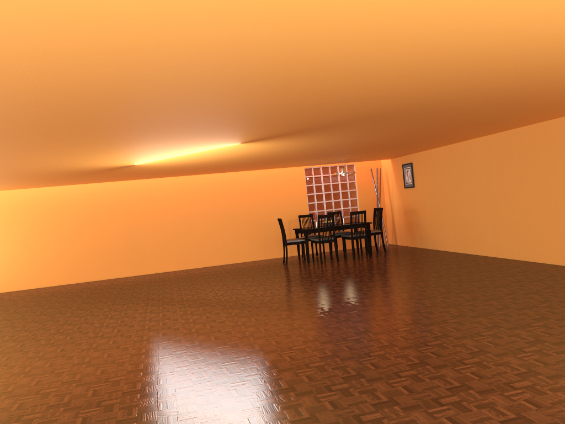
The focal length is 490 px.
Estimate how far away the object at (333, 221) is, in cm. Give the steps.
Edges: (320, 222), (340, 222)
Real span ≈ 35.4 cm
Span in pixels = 340 - 320 = 20 px
Distance = focal length · real span / span in pixels = 490 · 35.4 / 20 = 867.3 cm
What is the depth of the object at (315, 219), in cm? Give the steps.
Edges: (315, 212), (315, 227)
Real span ≈ 26.3 cm
Span in pixels = 227 - 212 = 15 px
Distance = focal length · real span / span in pixels = 490 · 26.3 / 15 = 859.1 cm
